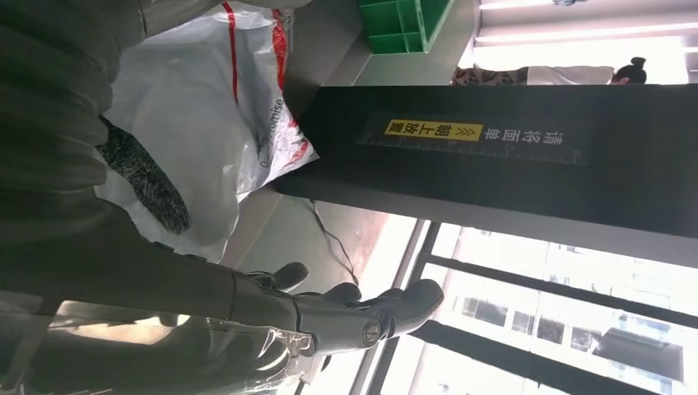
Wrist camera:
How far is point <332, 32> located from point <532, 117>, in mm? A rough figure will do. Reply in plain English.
Looks like 296 mm.

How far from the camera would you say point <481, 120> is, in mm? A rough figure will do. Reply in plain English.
Maybe 342 mm.

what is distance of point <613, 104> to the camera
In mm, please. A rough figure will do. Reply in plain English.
300 mm, roughly.

